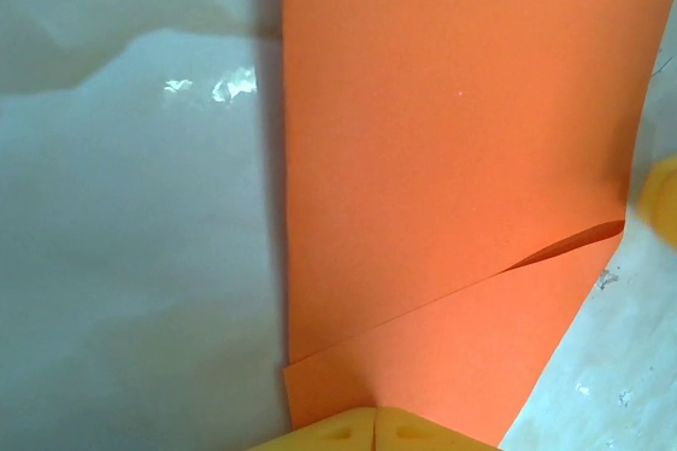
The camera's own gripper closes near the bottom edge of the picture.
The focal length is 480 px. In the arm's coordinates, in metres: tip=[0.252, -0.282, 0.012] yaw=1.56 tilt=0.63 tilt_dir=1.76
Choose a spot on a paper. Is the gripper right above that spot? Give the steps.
Paper: pixel (463, 145)
Going straight down, the gripper lands at: (373, 429)
Gap right in the picture ≈ 0.019 m
Gap up in the picture ≈ 0.054 m
Picture right, in the arm's axes = (cos(yaw), sin(yaw)) = (cos(1.56), sin(1.56)) = (0.011, 1.000)
Picture up, in the arm's axes = (-sin(yaw), cos(yaw)) = (-1.000, 0.011)
Move = gap right × picture right + gap up × picture up = 0.019 × (0.011, 1.000) + 0.054 × (-1.000, 0.011) = (-0.054, 0.020) m
New position = tip + move = (0.252, -0.282) + (-0.054, 0.020) = (0.198, -0.262) m
Length of the move = √((-0.054)² + 0.020²) = 0.058 m
Lined up (within 0.02 m)? 0.058 ≥ 0.02, so no
